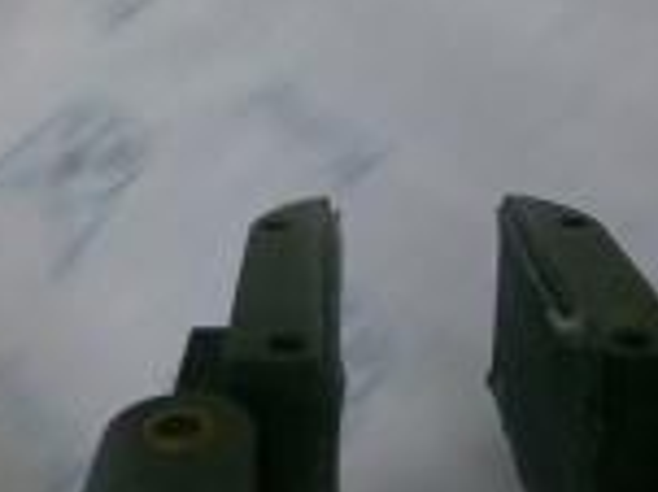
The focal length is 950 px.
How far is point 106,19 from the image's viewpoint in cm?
18.4

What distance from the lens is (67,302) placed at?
0.526 feet

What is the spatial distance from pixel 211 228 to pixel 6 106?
0.167ft

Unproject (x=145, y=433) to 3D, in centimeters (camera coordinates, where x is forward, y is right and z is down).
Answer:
(6.8, -1.3, 1.3)

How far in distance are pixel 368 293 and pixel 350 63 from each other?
0.156 feet

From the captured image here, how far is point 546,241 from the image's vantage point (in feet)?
0.300

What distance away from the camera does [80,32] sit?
18.4cm

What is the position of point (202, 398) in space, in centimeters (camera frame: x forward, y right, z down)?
(7.2, -1.0, 1.1)

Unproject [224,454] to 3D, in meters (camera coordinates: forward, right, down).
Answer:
(0.065, -0.007, 0.014)

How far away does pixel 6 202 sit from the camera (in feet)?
0.559

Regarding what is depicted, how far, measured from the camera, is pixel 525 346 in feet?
0.300

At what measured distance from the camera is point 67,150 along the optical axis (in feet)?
0.568

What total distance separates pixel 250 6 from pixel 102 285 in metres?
0.060

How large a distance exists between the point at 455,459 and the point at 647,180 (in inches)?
2.14

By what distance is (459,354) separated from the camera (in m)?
0.136

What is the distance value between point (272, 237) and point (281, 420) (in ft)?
0.089

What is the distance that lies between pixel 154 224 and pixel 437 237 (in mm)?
49

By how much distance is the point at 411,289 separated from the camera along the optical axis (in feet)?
0.470
